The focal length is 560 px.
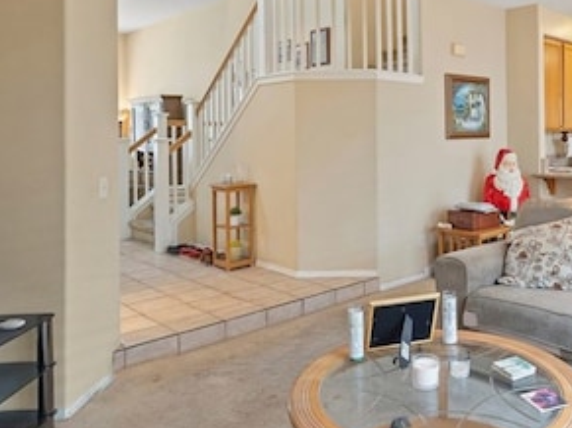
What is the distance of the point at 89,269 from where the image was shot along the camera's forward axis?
3050mm

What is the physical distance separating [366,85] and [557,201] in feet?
6.26

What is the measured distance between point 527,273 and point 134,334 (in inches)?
90.2

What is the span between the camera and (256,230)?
17.1 ft

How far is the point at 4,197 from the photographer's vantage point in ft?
9.54

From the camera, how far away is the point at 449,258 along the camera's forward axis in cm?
302

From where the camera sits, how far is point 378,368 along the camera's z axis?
82.3 inches

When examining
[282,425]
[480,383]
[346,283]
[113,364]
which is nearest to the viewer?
[480,383]

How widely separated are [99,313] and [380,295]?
2196 millimetres

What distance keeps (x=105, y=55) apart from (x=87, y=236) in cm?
90

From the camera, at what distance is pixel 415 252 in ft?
16.1

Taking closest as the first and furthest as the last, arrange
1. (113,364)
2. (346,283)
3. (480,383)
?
(480,383) < (113,364) < (346,283)

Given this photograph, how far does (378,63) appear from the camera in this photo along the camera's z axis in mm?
4507

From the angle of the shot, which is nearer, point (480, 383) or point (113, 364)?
point (480, 383)

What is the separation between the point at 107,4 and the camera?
118 inches

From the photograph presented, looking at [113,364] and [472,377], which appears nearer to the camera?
[472,377]

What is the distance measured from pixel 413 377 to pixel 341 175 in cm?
282

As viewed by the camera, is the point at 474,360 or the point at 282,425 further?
the point at 282,425

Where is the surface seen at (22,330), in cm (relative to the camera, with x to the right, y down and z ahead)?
(-104, 46, 269)

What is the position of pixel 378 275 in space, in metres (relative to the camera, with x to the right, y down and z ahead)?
(0.78, 0.50, 4.63)

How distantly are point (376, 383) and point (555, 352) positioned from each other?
1.03 metres

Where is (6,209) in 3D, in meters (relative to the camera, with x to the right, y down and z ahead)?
(-1.23, -0.05, 2.92)

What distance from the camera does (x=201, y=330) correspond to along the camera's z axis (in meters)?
3.74
